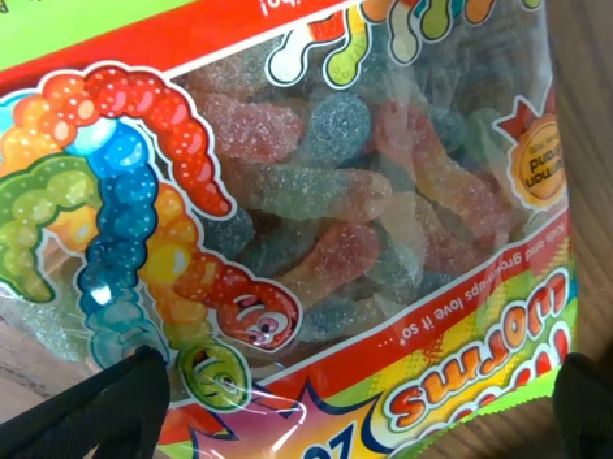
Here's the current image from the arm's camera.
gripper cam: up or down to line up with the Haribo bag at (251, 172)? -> up
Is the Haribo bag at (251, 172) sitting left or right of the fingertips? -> left
